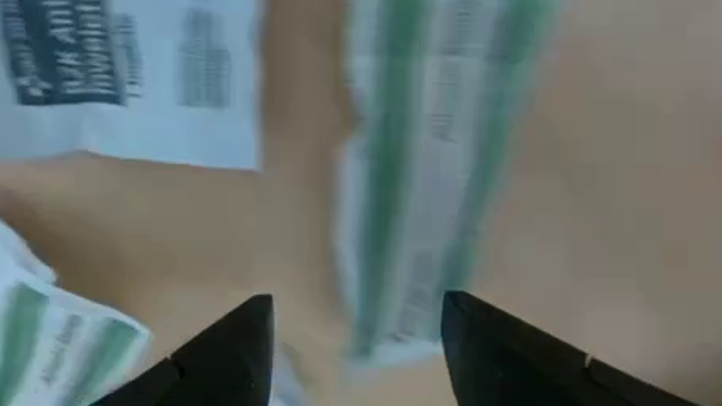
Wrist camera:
Pixel <322, 296> and pixel <18, 147> differ in depth, and the closer of them is pixel <18, 147>.
Of pixel <200, 371> and pixel <306, 126>, the one nearer the lens is pixel <200, 371>.
Measured in 3D, the distance from pixel <18, 147> to pixel <24, 249> is 23 millimeters.
From the look of it, pixel <609, 97> is 99 millimeters from the camera.
The depth of pixel <309, 236> is 111 millimeters.
The camera sees pixel <24, 249> at a depth of 102 millimeters.
